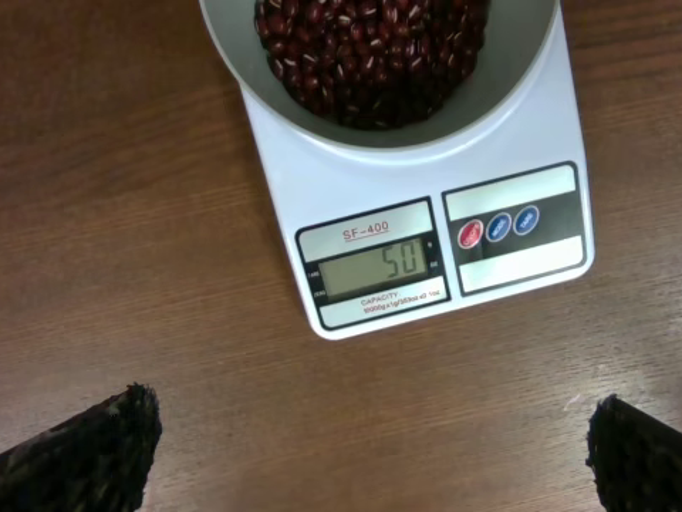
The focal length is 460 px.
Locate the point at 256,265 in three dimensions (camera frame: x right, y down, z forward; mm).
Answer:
(-44, 5, 251)

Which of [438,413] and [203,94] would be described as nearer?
[203,94]

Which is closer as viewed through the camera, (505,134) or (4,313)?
(505,134)

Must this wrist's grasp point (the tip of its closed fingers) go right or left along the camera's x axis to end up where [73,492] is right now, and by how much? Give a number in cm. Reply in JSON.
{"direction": "left", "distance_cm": 5.1}

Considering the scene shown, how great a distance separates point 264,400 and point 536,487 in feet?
0.559

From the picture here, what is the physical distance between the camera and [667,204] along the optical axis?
23.8cm

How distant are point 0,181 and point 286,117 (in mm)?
180

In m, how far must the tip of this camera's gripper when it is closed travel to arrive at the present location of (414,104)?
0.138

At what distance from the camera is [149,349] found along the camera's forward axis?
0.855ft

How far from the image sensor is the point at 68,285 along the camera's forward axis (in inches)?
10.10

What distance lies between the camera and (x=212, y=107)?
0.240m

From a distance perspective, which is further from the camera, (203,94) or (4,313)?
(4,313)

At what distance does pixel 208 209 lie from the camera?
0.248m

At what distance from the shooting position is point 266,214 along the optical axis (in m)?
0.247

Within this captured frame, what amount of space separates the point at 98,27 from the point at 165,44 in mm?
33

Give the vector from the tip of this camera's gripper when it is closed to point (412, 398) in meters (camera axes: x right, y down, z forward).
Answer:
(0.033, 0.048, 0.166)

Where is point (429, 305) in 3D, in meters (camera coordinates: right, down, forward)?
(0.046, 0.025, 0.236)

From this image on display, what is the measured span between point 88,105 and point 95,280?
89 mm

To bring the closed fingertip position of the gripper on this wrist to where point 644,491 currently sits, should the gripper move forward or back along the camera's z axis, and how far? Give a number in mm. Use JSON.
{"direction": "back", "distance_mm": 18}

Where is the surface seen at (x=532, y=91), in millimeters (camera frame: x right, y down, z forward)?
(90, -78, 210)

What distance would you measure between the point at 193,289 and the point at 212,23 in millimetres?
143

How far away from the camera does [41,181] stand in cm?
24.9

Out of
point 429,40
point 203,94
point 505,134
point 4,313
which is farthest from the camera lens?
point 4,313

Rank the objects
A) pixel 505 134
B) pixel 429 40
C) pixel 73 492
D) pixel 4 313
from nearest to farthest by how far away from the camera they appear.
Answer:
pixel 73 492, pixel 429 40, pixel 505 134, pixel 4 313

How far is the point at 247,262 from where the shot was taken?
25.1cm

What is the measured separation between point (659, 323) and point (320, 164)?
21.2cm

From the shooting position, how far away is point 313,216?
0.734 ft
